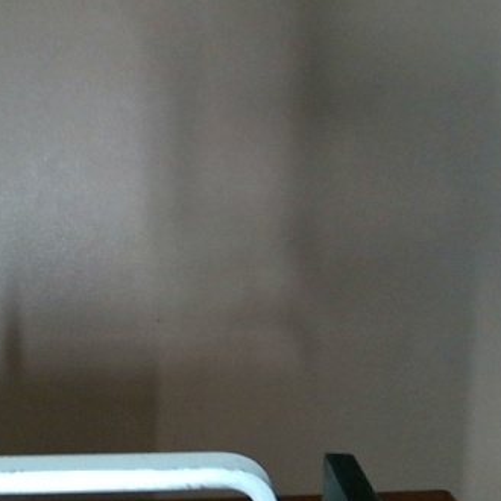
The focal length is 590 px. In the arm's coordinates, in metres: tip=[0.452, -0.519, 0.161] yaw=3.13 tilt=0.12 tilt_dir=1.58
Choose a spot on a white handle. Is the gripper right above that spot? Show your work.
White handle: pixel (141, 471)
Where the gripper would land: (169, 294)
Error right in the image ≈ -0.005 m
Error up in the image ≈ -0.019 m
Image right, in the arm's axes = (cos(yaw), sin(yaw)) = (cos(3.13), sin(3.13)) = (-1.000, 0.012)
Image up, in the arm's axes = (-sin(yaw), cos(yaw)) = (-0.012, -1.000)
Move = error right × image right + error up × image up = -0.005 × (-1.000, 0.012) + (-0.019) × (-0.012, -1.000) = (0.005, 0.019) m
New position = tip + move = (0.452, -0.519) + (0.005, 0.019) = (0.457, -0.500) m
Length of the move = √(0.005² + 0.019²) = 0.01965 m
Lined up (within 0.02 m)? 0.01965 < 0.02, so yes
